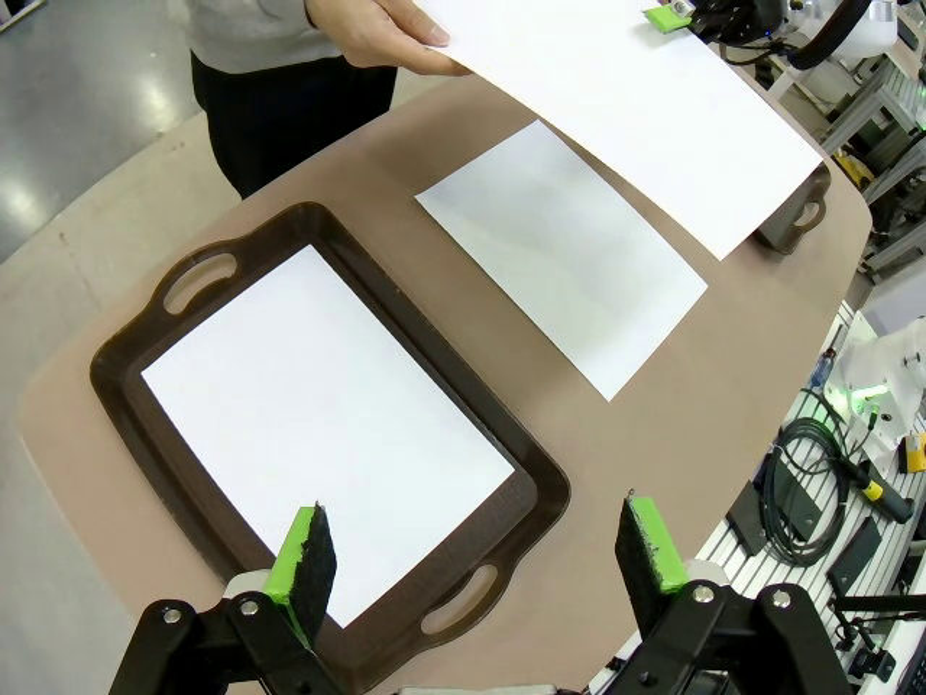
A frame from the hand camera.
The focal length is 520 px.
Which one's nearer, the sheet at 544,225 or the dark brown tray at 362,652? dark brown tray
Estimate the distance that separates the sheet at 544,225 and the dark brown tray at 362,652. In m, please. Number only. 0.470
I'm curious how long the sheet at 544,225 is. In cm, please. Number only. 29.4
